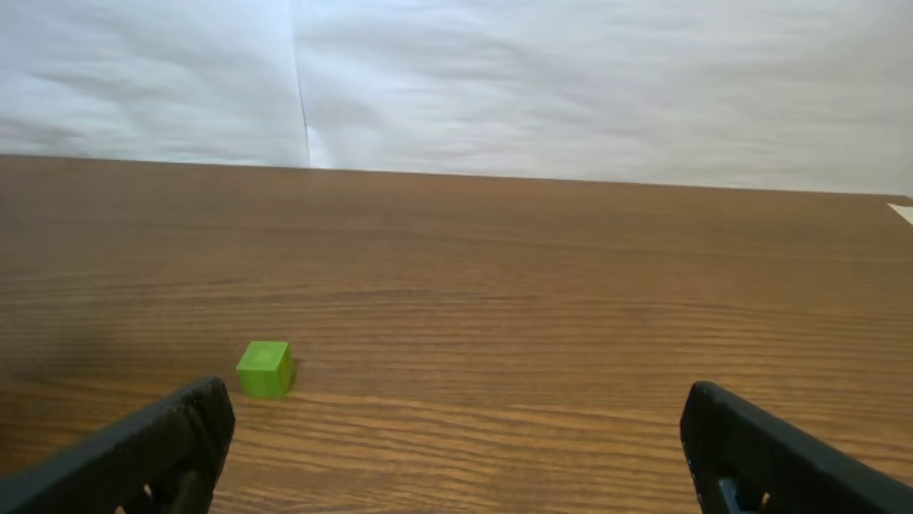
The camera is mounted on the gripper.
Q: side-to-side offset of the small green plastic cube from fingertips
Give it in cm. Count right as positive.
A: -12.5
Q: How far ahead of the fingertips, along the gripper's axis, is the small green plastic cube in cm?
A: 15.6
